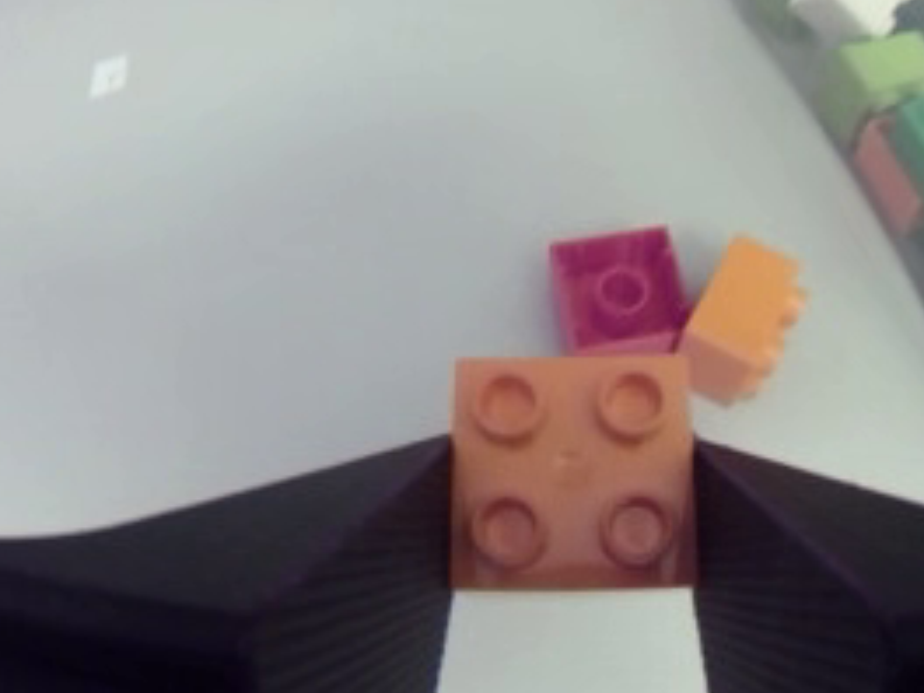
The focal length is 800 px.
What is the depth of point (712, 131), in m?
0.256
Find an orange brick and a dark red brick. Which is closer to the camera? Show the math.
Orange brick: at (572, 470), depth ≈ 9.4 cm
Dark red brick: at (617, 288), depth ≈ 20.4 cm
Depths: 9.4 < 20.4
Answer: orange brick
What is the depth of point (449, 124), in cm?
25.3
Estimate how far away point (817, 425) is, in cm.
20.4
